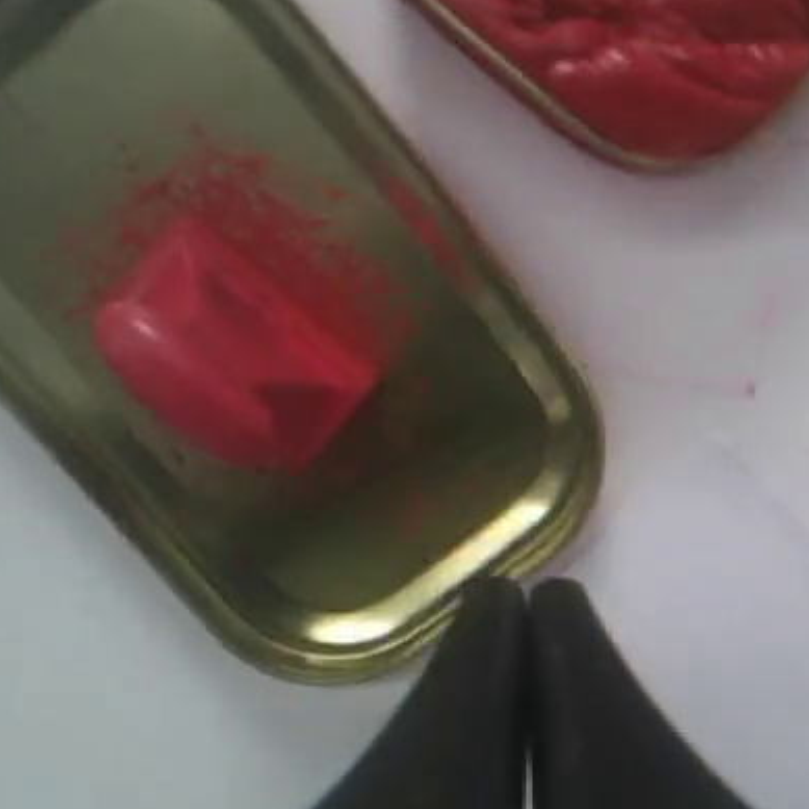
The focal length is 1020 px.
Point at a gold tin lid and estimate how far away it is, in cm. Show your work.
Position in the image: (44, 100)
Opposite edges: (50, 452), (413, 149)
Span in pixels = √((413 − 50)² + (452 − 149)²) = 473 px
Actual span ≈ 9.0 cm
Distance = focal length × actual span / span in pixels = 1020 × 9.0 / 473 = 19.4 cm
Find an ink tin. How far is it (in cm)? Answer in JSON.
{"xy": [670, 50], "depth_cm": 18.1}
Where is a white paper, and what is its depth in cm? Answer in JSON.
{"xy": [793, 664], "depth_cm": 20.6}
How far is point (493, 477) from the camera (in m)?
0.20
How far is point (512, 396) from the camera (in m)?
0.20
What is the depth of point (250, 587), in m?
0.20
